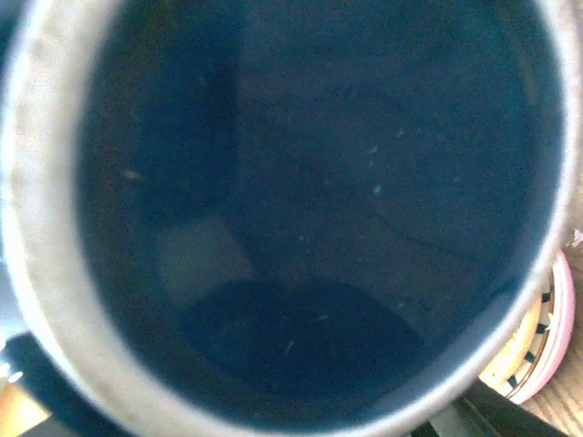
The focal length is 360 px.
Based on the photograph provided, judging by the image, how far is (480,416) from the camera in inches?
2.10

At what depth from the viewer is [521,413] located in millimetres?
54

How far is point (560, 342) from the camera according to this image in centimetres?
26.0

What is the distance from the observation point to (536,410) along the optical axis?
0.288 m

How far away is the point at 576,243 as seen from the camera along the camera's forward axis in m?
0.298

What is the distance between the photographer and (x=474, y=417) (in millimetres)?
54

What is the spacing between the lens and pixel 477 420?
0.054 metres

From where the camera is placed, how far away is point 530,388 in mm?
277
